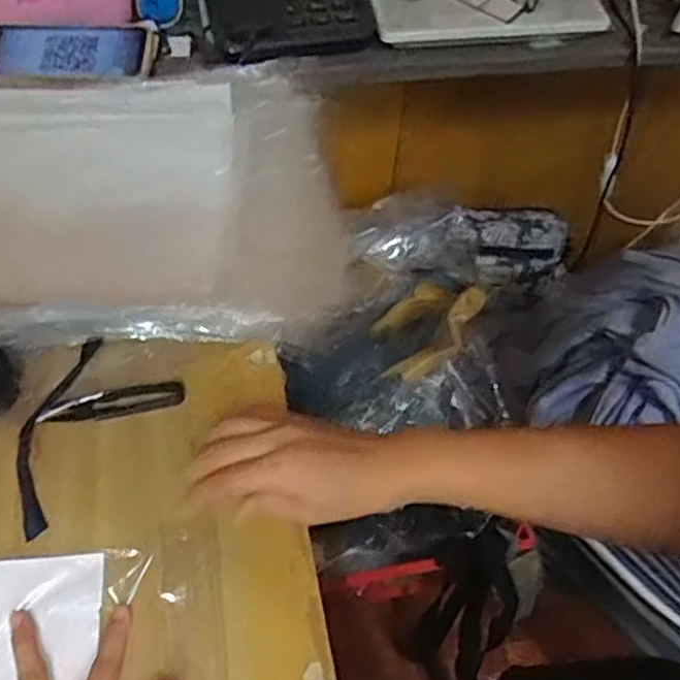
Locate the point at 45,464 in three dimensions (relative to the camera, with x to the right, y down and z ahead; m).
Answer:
(-0.205, 0.087, 0.477)

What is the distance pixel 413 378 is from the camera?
2.669 feet

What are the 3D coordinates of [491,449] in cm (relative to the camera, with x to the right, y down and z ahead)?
(8.3, 6.1, 39.3)

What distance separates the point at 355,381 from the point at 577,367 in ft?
0.943

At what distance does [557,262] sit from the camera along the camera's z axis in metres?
1.109

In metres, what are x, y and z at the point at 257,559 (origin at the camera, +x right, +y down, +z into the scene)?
(-0.052, 0.139, 0.438)

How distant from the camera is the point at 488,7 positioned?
27.99 inches

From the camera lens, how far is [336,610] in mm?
1240

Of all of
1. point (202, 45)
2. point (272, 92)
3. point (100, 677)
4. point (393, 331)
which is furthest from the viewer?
point (393, 331)

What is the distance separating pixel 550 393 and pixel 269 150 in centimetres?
39.8

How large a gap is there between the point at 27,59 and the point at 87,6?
0.077 meters

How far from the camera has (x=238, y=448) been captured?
1.291ft

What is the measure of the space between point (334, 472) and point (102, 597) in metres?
0.171

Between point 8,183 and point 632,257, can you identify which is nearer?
point 8,183

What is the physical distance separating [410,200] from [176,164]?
0.427 metres

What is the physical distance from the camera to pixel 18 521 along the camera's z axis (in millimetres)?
448

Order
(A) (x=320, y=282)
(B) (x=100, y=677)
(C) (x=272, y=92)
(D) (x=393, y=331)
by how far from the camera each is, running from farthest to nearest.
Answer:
(D) (x=393, y=331), (C) (x=272, y=92), (A) (x=320, y=282), (B) (x=100, y=677)

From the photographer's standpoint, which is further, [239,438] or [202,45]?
[202,45]

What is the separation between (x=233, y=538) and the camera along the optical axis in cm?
44.2

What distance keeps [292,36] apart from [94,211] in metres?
0.252

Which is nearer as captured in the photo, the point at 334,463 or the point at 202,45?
the point at 334,463

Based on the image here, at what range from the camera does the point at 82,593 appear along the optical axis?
41.9cm

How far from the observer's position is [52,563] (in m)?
0.431
